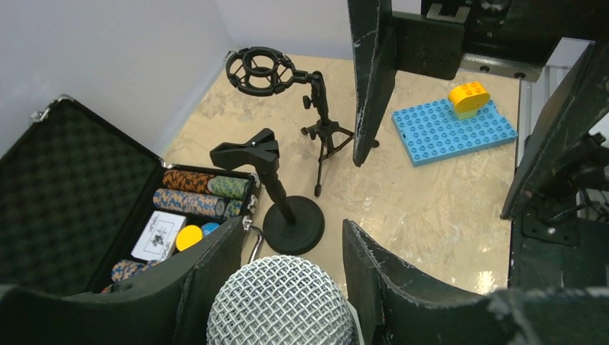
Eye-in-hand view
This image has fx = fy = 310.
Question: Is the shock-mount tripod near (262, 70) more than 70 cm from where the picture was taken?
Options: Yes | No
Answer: No

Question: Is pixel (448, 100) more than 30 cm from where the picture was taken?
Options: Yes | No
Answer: Yes

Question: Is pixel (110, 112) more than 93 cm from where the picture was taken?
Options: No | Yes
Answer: No

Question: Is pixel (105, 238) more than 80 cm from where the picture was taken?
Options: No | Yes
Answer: No

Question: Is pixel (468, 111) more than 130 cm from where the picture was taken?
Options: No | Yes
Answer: No

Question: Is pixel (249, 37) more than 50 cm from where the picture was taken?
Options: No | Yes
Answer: Yes

